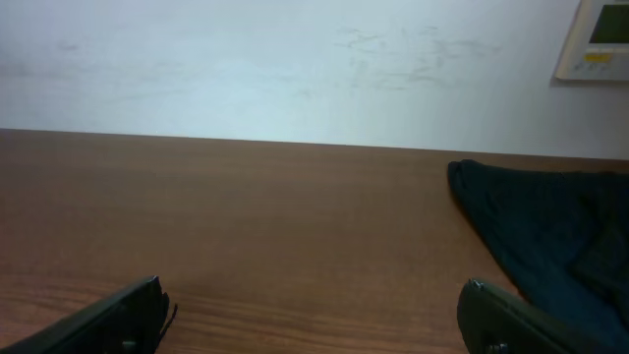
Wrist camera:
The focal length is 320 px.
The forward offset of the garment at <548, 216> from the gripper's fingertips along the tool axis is 27.3 cm.
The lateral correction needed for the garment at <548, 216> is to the right.
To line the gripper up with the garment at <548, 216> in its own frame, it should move 29.8 cm to the right and 14.1 cm down.
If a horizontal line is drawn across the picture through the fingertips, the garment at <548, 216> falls above it.
